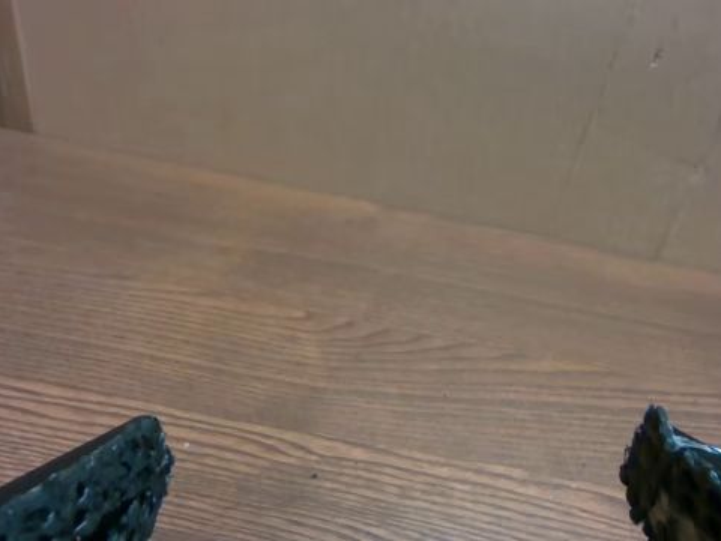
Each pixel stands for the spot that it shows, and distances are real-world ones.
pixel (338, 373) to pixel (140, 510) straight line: 10.4 inches.
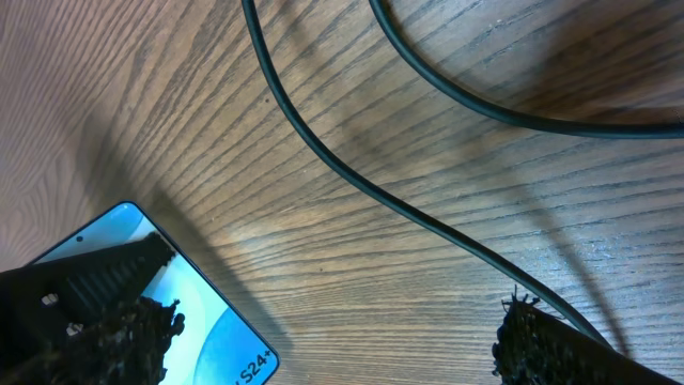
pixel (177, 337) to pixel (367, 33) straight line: 8.4 inches.
